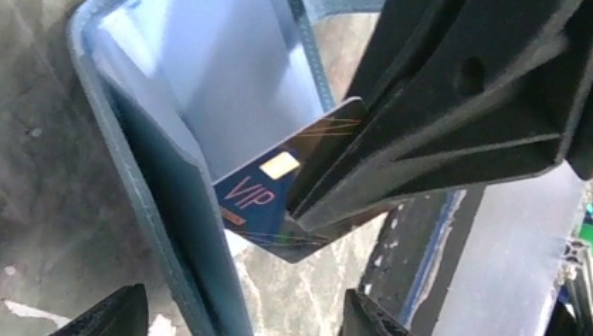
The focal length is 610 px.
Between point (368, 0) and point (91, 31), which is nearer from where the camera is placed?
point (91, 31)

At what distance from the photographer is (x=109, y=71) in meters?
0.159

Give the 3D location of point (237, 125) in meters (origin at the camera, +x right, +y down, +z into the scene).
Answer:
(-0.020, -0.014, 0.207)

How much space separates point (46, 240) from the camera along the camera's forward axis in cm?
16.1

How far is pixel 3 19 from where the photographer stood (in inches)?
5.63

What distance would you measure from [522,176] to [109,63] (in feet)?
0.404

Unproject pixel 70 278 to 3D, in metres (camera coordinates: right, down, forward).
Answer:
(-0.065, 0.032, 0.170)

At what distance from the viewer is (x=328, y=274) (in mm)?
294

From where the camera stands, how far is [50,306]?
0.545ft

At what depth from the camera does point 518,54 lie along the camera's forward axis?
0.125 metres

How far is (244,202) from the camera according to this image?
7.02 inches

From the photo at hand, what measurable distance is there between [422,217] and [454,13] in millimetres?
240

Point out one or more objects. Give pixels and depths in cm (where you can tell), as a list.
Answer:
- dark credit card [265, 192]: 17.9 cm
- teal card holder [161, 192]

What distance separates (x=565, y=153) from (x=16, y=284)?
0.156 metres

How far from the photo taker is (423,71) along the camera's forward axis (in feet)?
0.489

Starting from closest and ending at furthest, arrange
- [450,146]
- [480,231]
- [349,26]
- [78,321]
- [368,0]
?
[78,321] → [450,146] → [368,0] → [349,26] → [480,231]

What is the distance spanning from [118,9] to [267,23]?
60mm

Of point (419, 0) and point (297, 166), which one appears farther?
point (297, 166)
